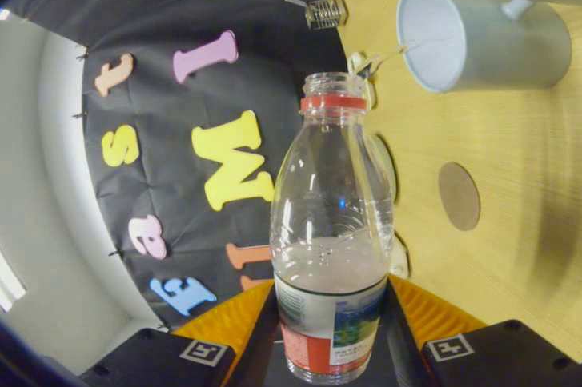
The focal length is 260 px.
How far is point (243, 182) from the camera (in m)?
0.934
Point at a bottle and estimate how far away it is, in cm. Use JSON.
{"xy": [331, 216], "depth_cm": 10.3}
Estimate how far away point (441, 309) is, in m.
0.095
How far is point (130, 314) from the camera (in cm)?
120.0
